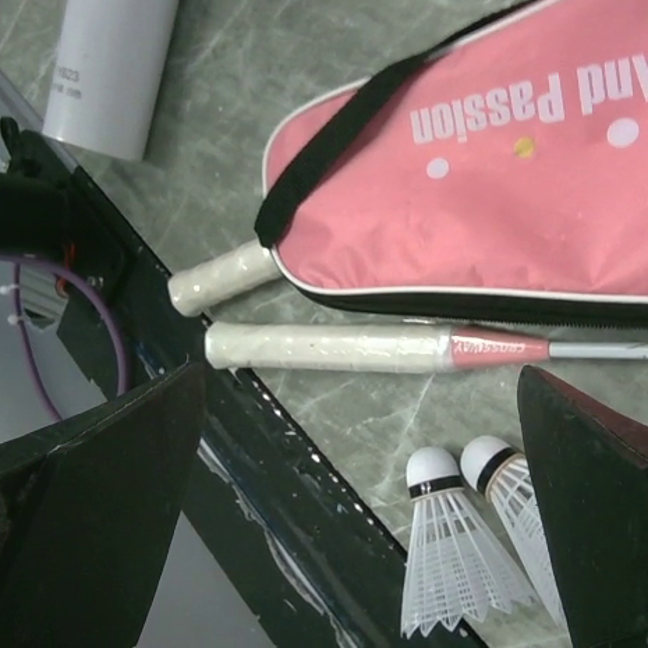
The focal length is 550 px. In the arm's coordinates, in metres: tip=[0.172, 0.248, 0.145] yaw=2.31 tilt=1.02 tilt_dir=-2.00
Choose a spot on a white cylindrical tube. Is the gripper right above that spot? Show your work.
White cylindrical tube: pixel (120, 20)
Spot straight below the gripper: (511, 357)
Offset right in the picture ≈ -0.236 m
Offset up in the picture ≈ 0.207 m
Picture right, in the arm's axes = (cos(yaw), sin(yaw)) = (cos(2.31), sin(2.31)) = (-0.674, 0.739)
Picture up, in the arm's axes = (-sin(yaw), cos(yaw)) = (-0.739, -0.674)
Move = offset right * picture right + offset up * picture up = -0.236 * (-0.674, 0.739) + 0.207 * (-0.739, -0.674) = (0.006, -0.314) m
New position = tip + move = (0.172, 0.248) + (0.006, -0.314) = (0.178, -0.066) m
Length of the move = sqrt(0.006^2 + (-0.314)^2) = 0.314 m
Lined up (within 0.02 m)? 0.314 >= 0.02, so no
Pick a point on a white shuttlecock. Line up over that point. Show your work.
White shuttlecock: pixel (463, 574)
Spot straight below the gripper: (511, 357)
Offset right in the picture ≈ -0.012 m
Offset up in the picture ≈ -0.090 m
Picture right, in the arm's axes = (cos(yaw), sin(yaw)) = (cos(2.31), sin(2.31)) = (-0.674, 0.739)
Picture up, in the arm's axes = (-sin(yaw), cos(yaw)) = (-0.739, -0.674)
Move = offset right * picture right + offset up * picture up = -0.012 * (-0.674, 0.739) + (-0.090) * (-0.739, -0.674) = (0.075, 0.052) m
New position = tip + move = (0.172, 0.248) + (0.075, 0.052) = (0.247, 0.300) m
Length of the move = sqrt(0.075^2 + 0.052^2) = 0.091 m
Lined up before the move (within 0.02 m)? 0.091 >= 0.02, so no
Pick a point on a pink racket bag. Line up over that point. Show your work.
Pink racket bag: pixel (594, 159)
Spot straight below the gripper: (511, 357)
Offset right in the picture ≈ 0.039 m
Offset up in the picture ≈ 0.080 m
Picture right, in the arm's axes = (cos(yaw), sin(yaw)) = (cos(2.31), sin(2.31)) = (-0.674, 0.739)
Picture up, in the arm's axes = (-sin(yaw), cos(yaw)) = (-0.739, -0.674)
Move = offset right * picture right + offset up * picture up = 0.039 * (-0.674, 0.739) + 0.080 * (-0.739, -0.674) = (-0.085, -0.025) m
New position = tip + move = (0.172, 0.248) + (-0.085, -0.025) = (0.087, 0.223) m
Length of the move = sqrt((-0.085)^2 + (-0.025)^2) = 0.089 m
Lined up before the move (within 0.02 m)? 0.089 >= 0.02, so no
